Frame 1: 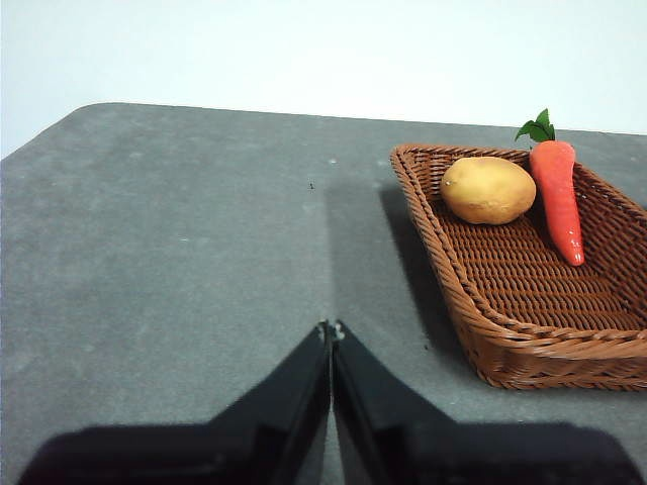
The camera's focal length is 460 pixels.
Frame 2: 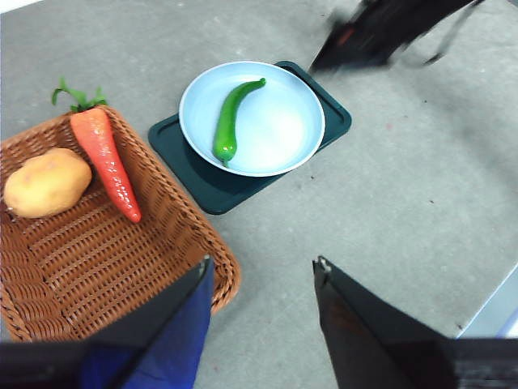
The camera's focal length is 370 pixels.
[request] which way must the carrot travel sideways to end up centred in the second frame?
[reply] Right.
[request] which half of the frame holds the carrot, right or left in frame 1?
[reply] Right.
